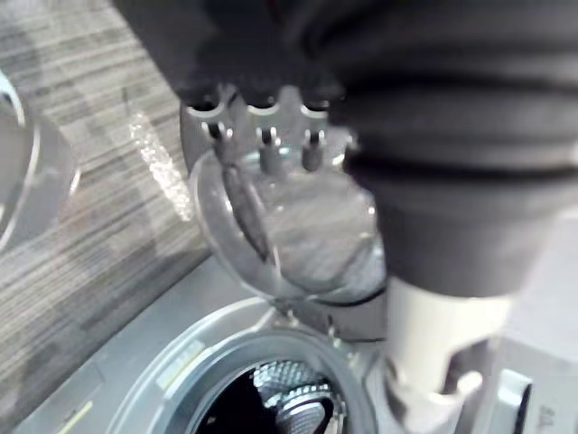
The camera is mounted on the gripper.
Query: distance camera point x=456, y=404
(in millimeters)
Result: Roughly 71 millimeters
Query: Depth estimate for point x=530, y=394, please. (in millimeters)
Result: Roughly 300 millimeters
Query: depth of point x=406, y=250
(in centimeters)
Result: Roughly 6.0 centimeters
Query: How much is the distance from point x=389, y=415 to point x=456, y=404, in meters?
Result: Roughly 0.336 meters
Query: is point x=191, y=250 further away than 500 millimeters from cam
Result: Yes
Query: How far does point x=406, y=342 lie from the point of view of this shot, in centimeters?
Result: Roughly 7.1 centimeters
